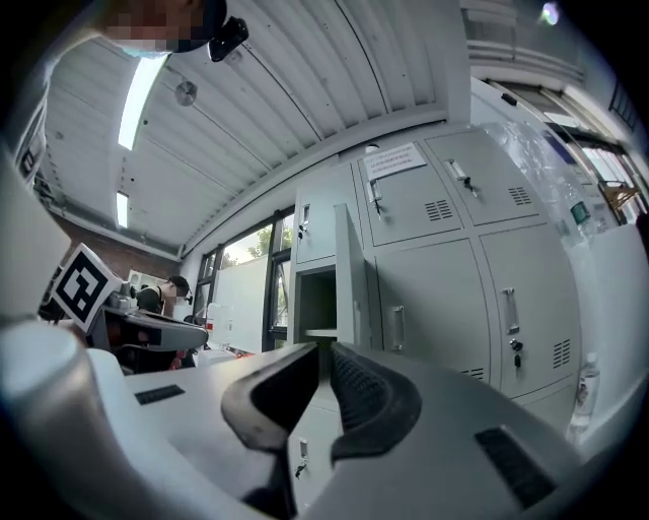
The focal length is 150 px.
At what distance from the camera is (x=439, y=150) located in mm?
404

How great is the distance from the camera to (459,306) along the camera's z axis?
279 mm

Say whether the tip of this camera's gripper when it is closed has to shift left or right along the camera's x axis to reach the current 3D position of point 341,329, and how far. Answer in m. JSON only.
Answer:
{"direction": "right", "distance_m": 0.026}

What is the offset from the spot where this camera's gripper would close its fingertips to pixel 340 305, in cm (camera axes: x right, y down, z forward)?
(2.5, -0.4, 6.9)

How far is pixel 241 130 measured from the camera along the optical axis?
1.149 metres

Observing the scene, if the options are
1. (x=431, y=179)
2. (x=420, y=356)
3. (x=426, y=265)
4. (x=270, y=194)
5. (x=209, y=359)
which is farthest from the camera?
(x=270, y=194)

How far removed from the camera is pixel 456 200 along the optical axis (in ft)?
1.122

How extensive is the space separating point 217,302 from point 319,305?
253.9 cm

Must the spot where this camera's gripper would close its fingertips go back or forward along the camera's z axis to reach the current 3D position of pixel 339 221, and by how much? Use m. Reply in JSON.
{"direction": "forward", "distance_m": 0.110}

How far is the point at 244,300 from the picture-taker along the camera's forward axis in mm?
1916

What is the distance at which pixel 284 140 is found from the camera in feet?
4.418

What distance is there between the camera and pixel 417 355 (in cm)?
29.4

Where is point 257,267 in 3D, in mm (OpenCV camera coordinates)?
(-904, 51, 1949)

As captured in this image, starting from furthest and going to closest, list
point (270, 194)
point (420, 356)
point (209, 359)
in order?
point (270, 194) → point (209, 359) → point (420, 356)

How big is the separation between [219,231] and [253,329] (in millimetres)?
1751

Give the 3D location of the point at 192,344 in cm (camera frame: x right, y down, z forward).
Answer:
(-17.3, 10.6, 14.9)

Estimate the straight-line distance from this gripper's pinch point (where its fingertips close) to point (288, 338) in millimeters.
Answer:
446

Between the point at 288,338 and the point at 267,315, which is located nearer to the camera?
the point at 288,338

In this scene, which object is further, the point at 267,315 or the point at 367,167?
the point at 267,315

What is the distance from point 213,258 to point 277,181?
2.329 m

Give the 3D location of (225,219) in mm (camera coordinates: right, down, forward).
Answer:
(-1612, -715, 2191)

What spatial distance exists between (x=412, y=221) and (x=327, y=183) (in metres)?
0.405

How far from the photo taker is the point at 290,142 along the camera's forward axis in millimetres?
1374

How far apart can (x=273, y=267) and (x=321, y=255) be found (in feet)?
4.229

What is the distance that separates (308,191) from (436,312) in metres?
0.668

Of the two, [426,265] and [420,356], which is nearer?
[420,356]

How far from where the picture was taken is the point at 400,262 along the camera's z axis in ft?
1.259
